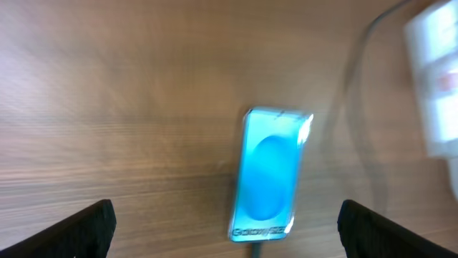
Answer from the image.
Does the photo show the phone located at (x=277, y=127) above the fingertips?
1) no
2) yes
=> 2)
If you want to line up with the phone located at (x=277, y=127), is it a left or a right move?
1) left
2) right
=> 2)
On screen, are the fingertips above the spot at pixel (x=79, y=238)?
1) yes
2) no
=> 1)
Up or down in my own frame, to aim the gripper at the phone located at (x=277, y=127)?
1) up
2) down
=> 2)
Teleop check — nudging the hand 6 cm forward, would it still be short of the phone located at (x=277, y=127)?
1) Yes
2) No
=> 1)
